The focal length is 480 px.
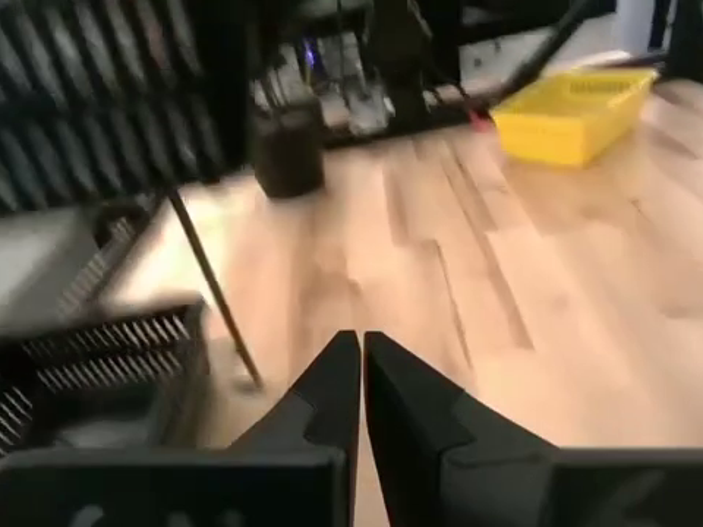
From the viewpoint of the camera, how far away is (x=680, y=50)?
66.6cm

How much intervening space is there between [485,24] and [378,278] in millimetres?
874

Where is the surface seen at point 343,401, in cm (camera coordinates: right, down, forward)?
(-0.1, 2.0, 7.0)

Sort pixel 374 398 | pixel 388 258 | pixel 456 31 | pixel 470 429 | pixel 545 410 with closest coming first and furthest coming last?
pixel 470 429
pixel 374 398
pixel 545 410
pixel 388 258
pixel 456 31

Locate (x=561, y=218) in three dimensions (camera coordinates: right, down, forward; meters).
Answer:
(0.201, -0.043, 0.472)

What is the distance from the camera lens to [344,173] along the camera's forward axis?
0.65 metres

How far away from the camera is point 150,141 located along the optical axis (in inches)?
6.12

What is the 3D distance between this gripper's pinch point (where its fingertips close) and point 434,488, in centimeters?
5.1

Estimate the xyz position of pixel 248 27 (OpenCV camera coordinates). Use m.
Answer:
(-0.032, -0.073, 0.145)

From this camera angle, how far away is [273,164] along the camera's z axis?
58.9cm

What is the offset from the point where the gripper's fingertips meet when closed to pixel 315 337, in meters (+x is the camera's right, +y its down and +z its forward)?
(-0.033, 0.043, 0.291)

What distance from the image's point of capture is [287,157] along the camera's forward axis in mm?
582

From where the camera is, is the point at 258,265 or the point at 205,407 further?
the point at 258,265

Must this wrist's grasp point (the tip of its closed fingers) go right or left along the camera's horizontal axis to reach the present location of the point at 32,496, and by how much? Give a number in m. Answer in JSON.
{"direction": "left", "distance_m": 0.026}

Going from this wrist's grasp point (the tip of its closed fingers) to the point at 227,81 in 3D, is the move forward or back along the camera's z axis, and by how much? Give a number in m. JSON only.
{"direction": "forward", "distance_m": 0.040}

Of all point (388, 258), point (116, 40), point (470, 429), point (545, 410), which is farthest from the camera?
point (388, 258)

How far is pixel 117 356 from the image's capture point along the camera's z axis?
0.37m

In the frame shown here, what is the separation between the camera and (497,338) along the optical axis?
14.34 inches

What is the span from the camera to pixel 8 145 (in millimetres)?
152

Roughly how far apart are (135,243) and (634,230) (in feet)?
1.84

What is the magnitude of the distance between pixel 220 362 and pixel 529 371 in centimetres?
24.2

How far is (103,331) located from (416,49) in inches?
19.46

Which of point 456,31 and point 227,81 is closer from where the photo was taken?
point 227,81

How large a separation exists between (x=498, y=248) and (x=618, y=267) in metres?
0.10

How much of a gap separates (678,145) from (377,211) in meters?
0.33

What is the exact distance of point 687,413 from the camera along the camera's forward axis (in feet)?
0.96

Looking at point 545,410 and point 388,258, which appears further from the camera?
point 388,258
